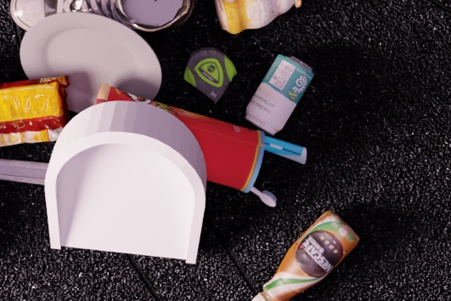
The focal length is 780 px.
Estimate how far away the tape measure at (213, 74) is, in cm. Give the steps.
Edges: (189, 56), (228, 84)
Real size across the line of sight ≈ 6.4 cm
Size in the image = sqrt((228 - 189)^2 + (84 - 56)^2) = 48 px
Distance = focal length * real size / size in the image = 780 * 6.4 / 48 = 104.0 cm
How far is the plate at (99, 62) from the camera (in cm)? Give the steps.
Edges: (20, 61), (159, 61)
Real size across the line of sight ≈ 17.4 cm
Size in the image = 159 - 20 = 139 px
Distance = focal length * real size / size in the image = 780 * 17.4 / 139 = 97.6 cm
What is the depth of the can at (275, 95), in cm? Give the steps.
Edges: (299, 59), (258, 127)
Real size across the line of sight ≈ 10.4 cm
Size in the image = sqrt((299 - 258)^2 + (127 - 59)^2) = 79 px
Distance = focal length * real size / size in the image = 780 * 10.4 / 79 = 102.7 cm
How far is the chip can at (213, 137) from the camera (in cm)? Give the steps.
Edges: (95, 101), (263, 153)
Real size across the line of sight ≈ 22.0 cm
Size in the image = sqrt((263 - 95)^2 + (153 - 101)^2) = 176 px
Distance = focal length * real size / size in the image = 780 * 22.0 / 176 = 97.5 cm
